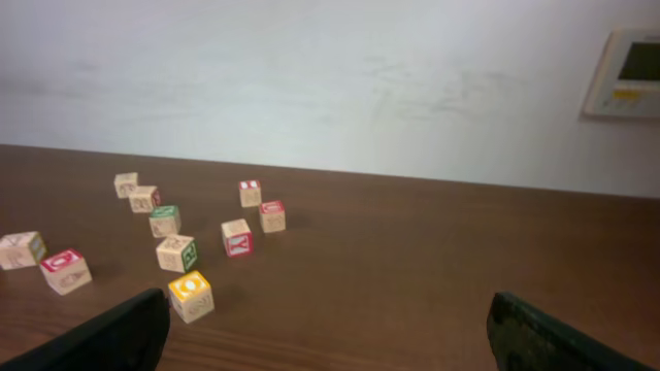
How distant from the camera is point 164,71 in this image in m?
0.607

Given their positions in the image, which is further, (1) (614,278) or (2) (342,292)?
(1) (614,278)

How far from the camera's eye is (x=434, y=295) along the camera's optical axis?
0.359 metres

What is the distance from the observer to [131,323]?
77mm

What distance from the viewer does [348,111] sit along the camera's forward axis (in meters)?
0.594

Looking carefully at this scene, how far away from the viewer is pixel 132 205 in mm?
483

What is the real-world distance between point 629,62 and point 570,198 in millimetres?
224

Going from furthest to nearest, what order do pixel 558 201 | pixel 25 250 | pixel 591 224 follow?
pixel 558 201, pixel 591 224, pixel 25 250

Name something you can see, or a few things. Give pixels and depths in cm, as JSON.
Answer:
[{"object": "wall panel", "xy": [627, 71], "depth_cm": 49.2}]

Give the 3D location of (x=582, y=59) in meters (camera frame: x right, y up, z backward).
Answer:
(0.390, 0.191, -0.506)

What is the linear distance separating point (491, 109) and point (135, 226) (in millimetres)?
579

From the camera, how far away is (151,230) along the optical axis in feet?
1.485

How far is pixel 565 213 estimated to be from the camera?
529mm

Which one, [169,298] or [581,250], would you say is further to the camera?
[581,250]

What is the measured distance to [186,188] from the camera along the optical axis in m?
0.566

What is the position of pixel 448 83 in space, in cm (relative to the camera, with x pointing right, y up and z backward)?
(20.0, 16.5, -55.0)

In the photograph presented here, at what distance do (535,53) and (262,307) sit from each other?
536 mm

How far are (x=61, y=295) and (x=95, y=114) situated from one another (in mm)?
452
